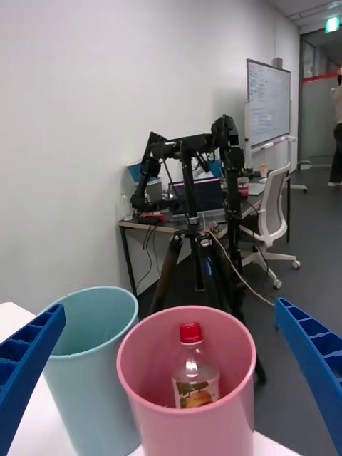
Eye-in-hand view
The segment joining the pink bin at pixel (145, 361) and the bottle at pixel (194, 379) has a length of seven centimetres.
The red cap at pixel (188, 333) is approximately three centimetres in width.
